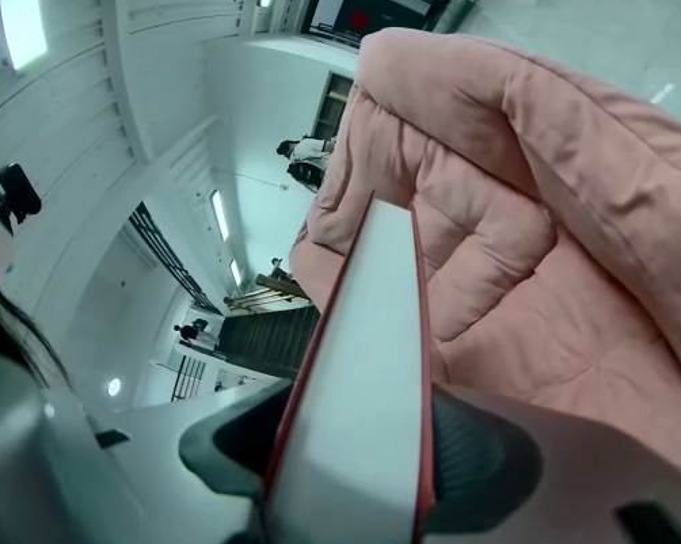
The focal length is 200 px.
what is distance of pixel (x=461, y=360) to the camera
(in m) Maybe 0.354 m.
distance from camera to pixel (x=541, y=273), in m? 0.253 m.
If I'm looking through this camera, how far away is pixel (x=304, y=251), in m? The camera is 0.577 m from pixel (x=304, y=251).
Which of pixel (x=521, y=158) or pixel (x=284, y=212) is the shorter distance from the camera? Pixel (x=521, y=158).
